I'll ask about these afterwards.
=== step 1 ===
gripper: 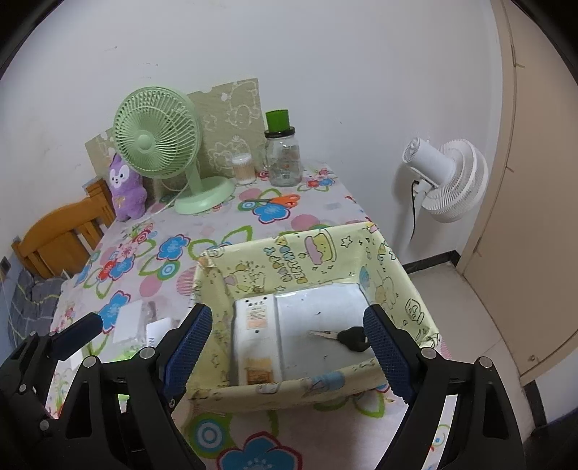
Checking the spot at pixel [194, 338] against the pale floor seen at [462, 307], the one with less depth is the spot at pixel [194, 338].
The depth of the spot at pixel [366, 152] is 64.7 centimeters.
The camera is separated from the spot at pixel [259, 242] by 23.2 centimeters.
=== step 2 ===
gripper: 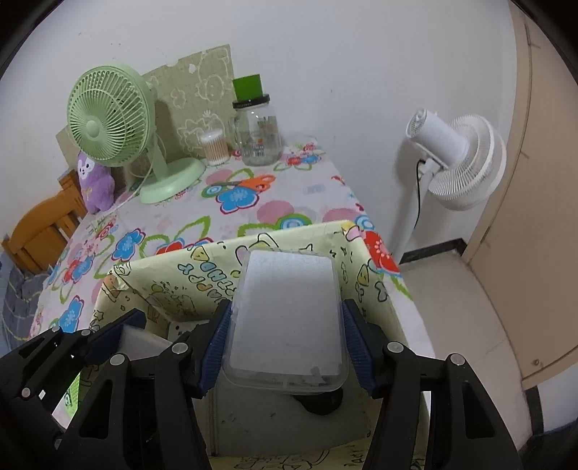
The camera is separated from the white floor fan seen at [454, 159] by 40.0 centimeters.
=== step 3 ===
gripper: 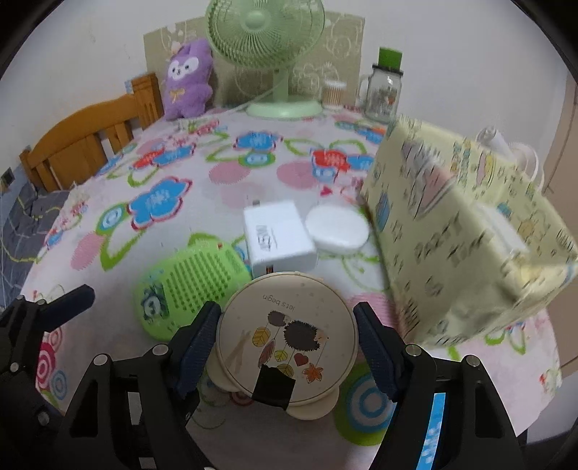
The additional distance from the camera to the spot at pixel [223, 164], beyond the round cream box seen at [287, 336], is 16.6 centimeters.
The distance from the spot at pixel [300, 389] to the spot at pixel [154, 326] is 10.4 centimeters.
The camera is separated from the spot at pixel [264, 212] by 17.0 centimeters.
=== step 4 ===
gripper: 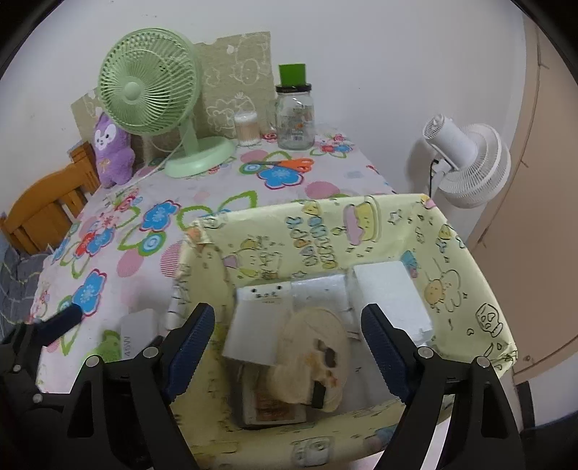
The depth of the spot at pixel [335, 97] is 47.7 centimeters.
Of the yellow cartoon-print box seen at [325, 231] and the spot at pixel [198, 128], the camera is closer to the yellow cartoon-print box seen at [325, 231].
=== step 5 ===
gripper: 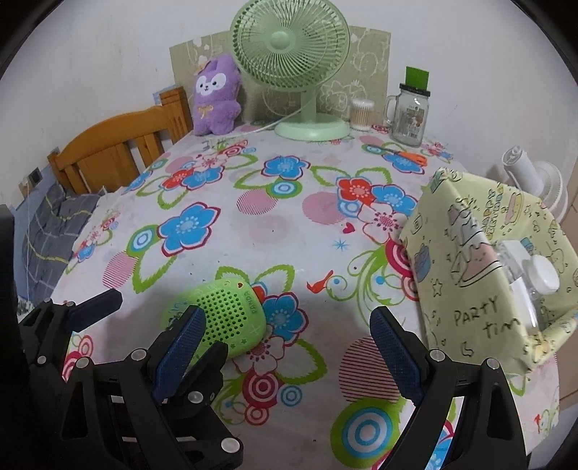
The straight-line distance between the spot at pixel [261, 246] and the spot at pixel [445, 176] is 18.2 centimeters.
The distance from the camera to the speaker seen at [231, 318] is 16.9 centimeters.
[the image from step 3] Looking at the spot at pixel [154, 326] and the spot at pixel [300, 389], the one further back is the spot at pixel [154, 326].
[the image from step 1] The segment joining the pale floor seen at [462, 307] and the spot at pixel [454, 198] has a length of 82.3 centimeters.
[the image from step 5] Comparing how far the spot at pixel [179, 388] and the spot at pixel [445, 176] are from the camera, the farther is the spot at pixel [445, 176].
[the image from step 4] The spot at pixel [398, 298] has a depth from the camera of 15.9 centimeters.
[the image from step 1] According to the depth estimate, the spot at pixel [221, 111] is 51.0 centimeters from the camera.
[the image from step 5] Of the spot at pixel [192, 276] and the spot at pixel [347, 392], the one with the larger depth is the spot at pixel [192, 276].
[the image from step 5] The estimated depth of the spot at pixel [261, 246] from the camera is 22.7 centimeters.
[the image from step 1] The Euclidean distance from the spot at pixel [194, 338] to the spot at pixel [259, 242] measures 15.1 centimeters.
